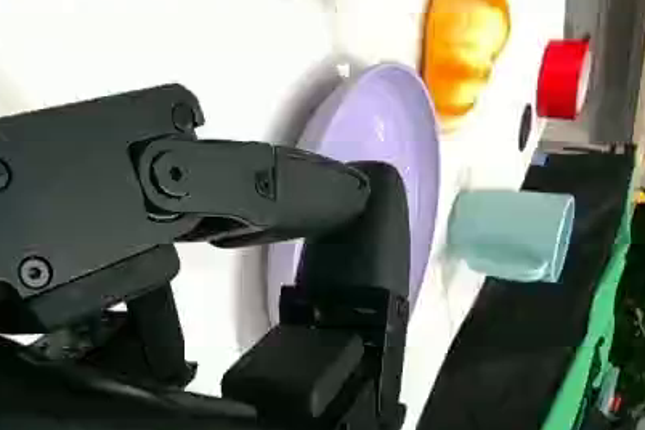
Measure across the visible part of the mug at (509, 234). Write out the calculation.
Actual span ≈ 7.8 cm
Edges: (507, 279), (512, 191)
Span in pixels = sqrt((512 - 507)^2 + (279 - 191)^2) = 88 px
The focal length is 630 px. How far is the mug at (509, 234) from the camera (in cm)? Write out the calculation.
Distance = focal length * actual span / span in pixels = 630 * 7.8 / 88 = 55.8 cm
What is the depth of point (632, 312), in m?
3.845
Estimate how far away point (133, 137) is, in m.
0.081
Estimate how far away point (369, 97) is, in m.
0.349
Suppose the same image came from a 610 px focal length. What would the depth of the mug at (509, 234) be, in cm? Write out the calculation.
Distance = focal length * actual span / span in pixels = 610 * 7.8 / 88 = 54.1 cm
